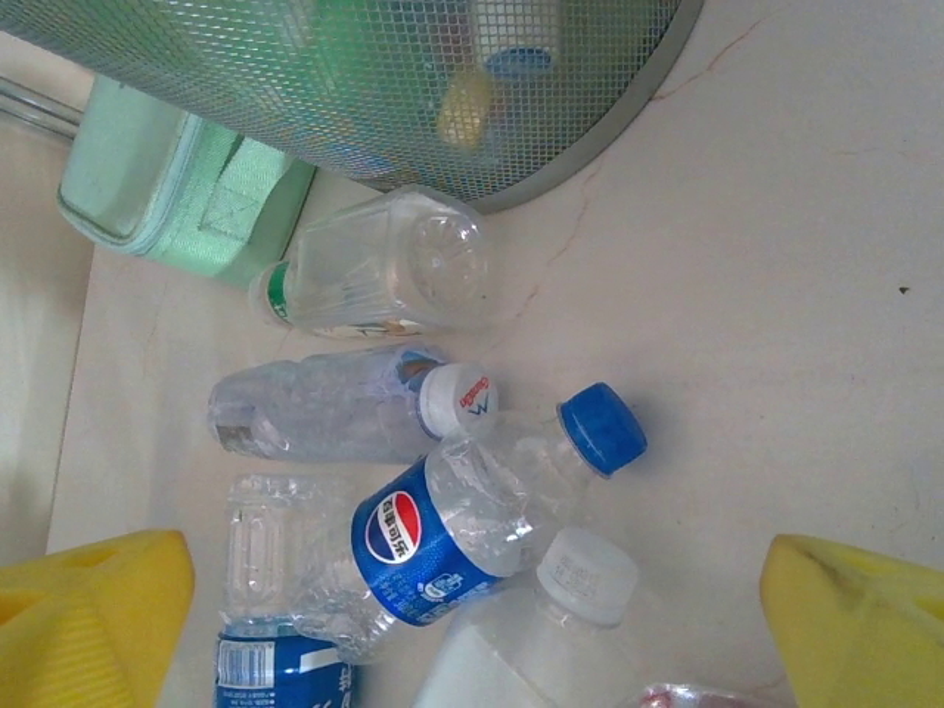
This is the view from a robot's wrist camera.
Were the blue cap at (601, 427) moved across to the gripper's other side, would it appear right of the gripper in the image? No
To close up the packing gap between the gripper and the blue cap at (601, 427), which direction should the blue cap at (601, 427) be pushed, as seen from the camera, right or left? Left
